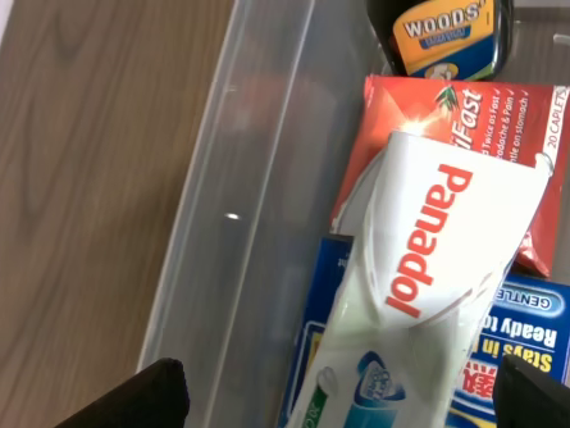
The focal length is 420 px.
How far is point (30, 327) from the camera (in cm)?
28.4
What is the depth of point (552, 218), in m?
0.144
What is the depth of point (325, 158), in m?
0.197
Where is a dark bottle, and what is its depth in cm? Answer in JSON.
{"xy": [445, 37], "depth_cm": 15.3}
